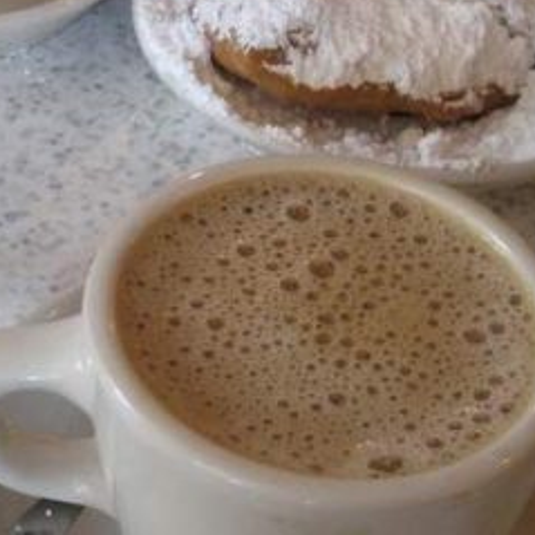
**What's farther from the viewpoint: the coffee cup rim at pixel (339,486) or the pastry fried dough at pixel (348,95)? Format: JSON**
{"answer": "pastry fried dough"}

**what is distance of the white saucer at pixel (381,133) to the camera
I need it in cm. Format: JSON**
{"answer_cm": 56}

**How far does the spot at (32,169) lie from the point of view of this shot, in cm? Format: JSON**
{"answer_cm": 57}

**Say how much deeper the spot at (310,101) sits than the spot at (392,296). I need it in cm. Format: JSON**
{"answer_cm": 12}

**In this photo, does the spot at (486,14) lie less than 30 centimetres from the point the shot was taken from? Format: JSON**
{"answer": false}

